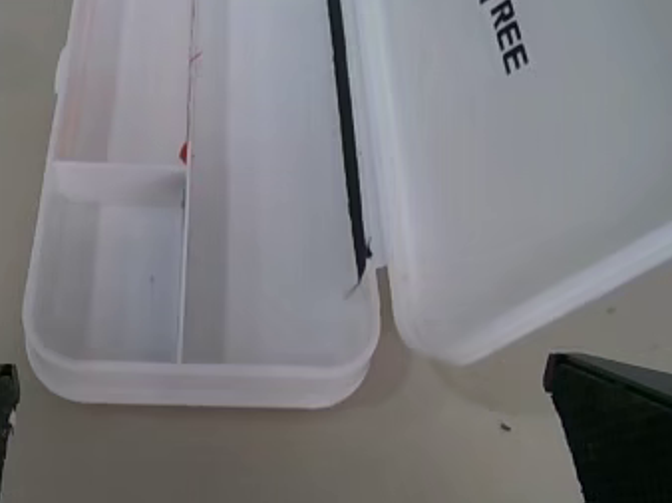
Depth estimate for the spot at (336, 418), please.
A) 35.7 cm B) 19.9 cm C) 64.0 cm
B) 19.9 cm
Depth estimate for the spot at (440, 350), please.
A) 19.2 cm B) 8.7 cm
A) 19.2 cm
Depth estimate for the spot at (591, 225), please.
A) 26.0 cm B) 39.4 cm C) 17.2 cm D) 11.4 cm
C) 17.2 cm
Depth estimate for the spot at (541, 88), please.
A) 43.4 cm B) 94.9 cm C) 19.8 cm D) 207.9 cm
C) 19.8 cm
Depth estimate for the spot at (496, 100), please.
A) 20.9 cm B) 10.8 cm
A) 20.9 cm
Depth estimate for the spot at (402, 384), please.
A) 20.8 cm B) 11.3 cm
A) 20.8 cm
